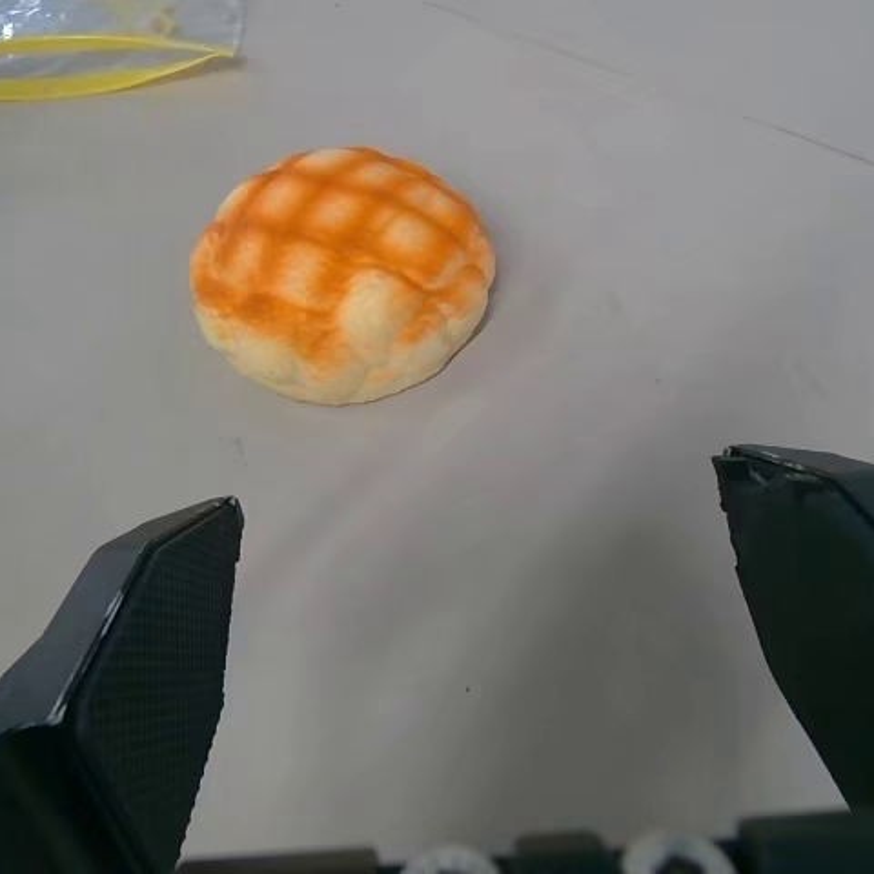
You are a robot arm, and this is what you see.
[request] Exceeds 20 centimeters in width: the orange snack?
A: Yes
B: No
[reply] B
[request] Can you tell how far the orange snack is from the camera?
A: 83 centimeters
B: 32 centimeters
C: 20 centimeters
D: 51 centimeters
[reply] C
